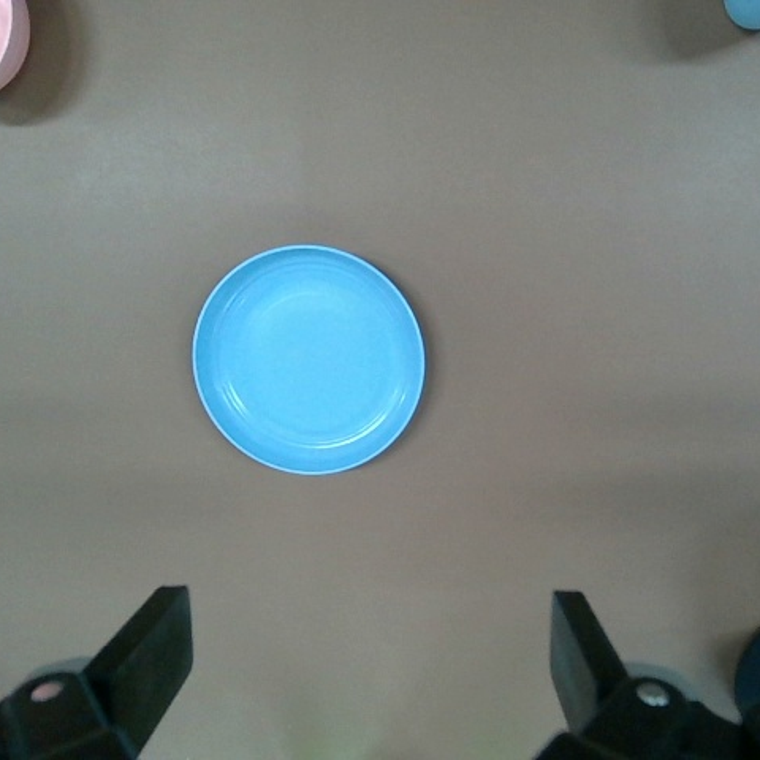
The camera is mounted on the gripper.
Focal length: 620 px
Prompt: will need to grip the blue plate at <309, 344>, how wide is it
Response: about 20 centimeters

